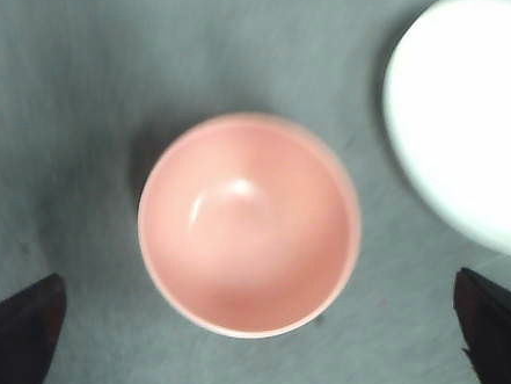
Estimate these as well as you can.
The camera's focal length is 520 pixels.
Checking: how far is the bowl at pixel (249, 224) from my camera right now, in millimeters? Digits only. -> 343
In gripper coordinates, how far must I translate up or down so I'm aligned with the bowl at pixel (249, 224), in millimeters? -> 89 down
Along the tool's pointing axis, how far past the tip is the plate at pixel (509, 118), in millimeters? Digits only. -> 282
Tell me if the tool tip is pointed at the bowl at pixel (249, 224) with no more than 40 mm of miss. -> No
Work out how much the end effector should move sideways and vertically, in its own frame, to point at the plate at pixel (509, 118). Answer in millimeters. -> 186 right and 41 down
